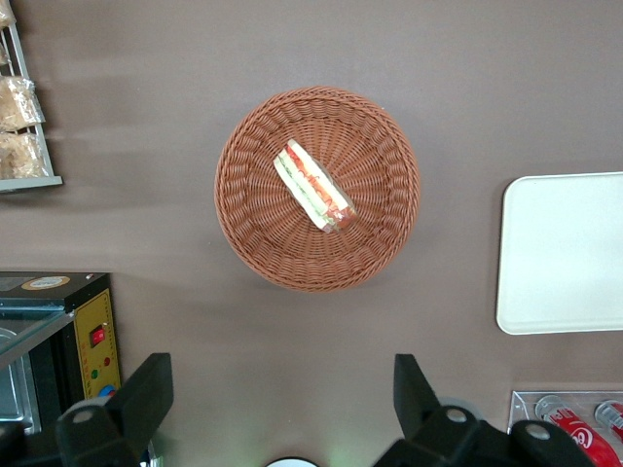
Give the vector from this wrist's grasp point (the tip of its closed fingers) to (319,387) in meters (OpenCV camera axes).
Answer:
(0.022, 0.213, 0.506)

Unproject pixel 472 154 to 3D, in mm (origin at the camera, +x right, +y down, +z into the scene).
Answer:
(243, -130, 578)

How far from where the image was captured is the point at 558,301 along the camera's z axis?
0.629 m

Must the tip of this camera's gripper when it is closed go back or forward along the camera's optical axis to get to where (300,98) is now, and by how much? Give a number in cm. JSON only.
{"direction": "forward", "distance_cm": 34.4}

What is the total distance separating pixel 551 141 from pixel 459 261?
22.8cm

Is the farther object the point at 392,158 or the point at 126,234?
the point at 126,234

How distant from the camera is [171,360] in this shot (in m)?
0.658

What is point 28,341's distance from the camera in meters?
0.439

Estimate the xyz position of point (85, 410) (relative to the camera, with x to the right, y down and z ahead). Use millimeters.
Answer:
(-65, 49, 107)

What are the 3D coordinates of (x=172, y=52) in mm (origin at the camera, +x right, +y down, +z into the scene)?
(-207, -273, 548)

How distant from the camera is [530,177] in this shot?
1.912ft

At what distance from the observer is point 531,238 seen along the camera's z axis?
606 mm

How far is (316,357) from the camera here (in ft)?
2.152

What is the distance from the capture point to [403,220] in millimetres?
553

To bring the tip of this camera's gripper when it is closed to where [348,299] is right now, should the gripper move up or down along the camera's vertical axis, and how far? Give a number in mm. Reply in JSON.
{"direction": "down", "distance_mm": 49}

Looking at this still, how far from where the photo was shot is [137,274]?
624 millimetres

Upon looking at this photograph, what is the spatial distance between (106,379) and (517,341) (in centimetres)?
68.8

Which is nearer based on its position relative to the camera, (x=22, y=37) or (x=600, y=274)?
(x=22, y=37)

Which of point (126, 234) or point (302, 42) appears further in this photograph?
point (126, 234)

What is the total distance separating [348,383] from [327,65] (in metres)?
0.526

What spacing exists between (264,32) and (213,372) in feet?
1.825

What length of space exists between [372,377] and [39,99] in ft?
2.278

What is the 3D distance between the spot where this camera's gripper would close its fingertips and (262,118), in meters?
0.424

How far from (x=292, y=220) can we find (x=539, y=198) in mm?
391

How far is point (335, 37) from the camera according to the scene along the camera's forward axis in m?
0.542
